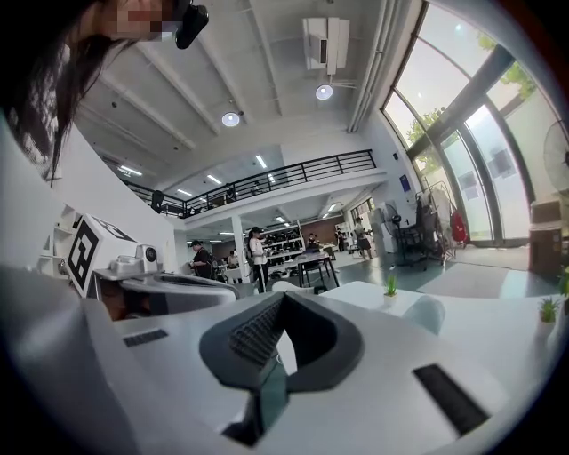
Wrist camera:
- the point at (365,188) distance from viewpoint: 15 feet
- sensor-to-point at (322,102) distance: 12 feet
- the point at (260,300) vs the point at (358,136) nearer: the point at (260,300)
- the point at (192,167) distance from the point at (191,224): 8 feet
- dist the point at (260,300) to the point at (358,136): 20 feet
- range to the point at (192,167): 15 feet
